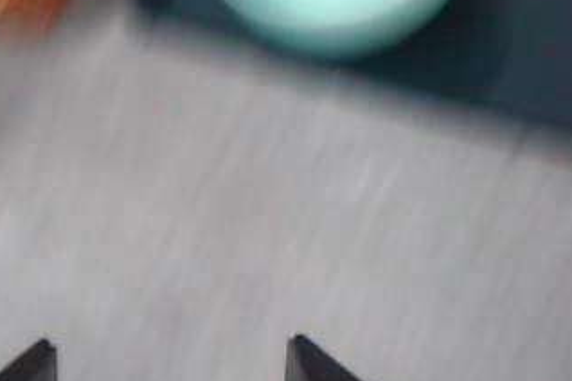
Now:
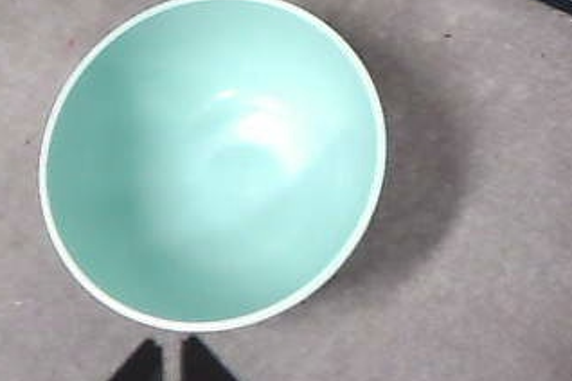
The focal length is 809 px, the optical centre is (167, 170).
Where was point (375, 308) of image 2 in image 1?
out of view
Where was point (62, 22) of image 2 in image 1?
out of view
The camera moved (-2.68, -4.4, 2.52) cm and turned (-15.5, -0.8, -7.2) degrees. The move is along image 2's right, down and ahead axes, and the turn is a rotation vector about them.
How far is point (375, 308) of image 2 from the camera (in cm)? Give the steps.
In image 1: out of view, so can't triangulate
Depth by eye ≈ 29.5 cm
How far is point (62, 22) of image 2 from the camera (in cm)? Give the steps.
In image 1: out of view, so can't triangulate
Depth by eye ≈ 37.5 cm
